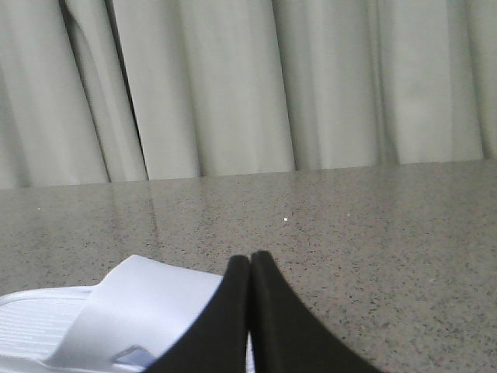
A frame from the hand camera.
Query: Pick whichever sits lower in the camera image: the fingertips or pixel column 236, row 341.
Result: pixel column 236, row 341
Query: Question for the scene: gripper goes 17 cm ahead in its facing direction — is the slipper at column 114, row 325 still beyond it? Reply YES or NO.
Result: NO
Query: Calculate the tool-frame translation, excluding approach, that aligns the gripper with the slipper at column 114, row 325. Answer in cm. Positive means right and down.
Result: -7.6, 8.0
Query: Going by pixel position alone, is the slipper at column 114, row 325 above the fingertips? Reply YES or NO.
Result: NO
